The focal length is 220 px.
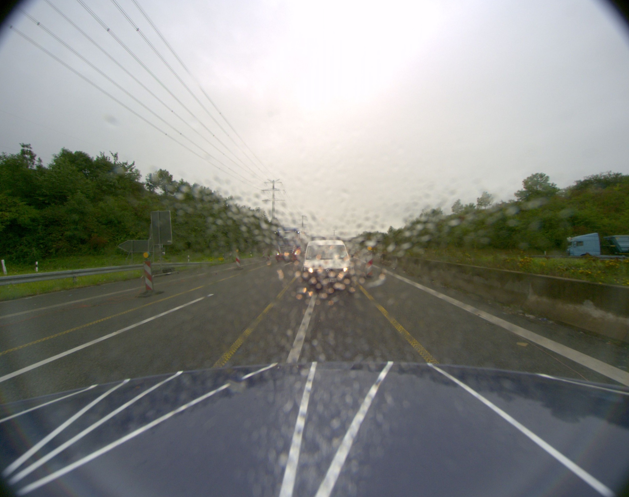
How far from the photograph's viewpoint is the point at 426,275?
981 centimetres

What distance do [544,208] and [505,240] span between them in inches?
516

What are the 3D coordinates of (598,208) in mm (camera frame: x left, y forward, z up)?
(-53547, 42302, 7454)

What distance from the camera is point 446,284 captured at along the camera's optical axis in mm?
8030

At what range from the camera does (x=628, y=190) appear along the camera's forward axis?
44.5 metres

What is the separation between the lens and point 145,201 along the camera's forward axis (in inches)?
1294

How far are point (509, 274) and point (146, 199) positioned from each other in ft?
134

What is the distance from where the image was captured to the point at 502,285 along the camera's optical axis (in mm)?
5521

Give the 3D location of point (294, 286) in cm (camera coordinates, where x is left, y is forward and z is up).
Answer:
(86, 945, -160)

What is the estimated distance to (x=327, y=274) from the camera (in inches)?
267

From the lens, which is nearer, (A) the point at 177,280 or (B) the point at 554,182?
(A) the point at 177,280

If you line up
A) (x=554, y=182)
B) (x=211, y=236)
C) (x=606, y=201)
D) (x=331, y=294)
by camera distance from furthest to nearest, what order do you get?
1. (x=554, y=182)
2. (x=606, y=201)
3. (x=211, y=236)
4. (x=331, y=294)

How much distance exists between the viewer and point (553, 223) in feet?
137

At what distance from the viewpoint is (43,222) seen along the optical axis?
76.2 ft

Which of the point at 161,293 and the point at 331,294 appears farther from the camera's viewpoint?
the point at 161,293

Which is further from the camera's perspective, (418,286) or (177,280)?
(177,280)

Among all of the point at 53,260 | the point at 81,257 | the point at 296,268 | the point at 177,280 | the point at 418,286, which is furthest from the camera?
the point at 81,257

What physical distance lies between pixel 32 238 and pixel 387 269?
1329 inches

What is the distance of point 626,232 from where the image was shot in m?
35.1

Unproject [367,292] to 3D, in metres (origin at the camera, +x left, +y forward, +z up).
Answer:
(-1.87, 7.92, -1.55)

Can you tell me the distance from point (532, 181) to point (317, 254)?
73.8m

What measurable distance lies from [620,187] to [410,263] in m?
68.3

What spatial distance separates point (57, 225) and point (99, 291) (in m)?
25.0
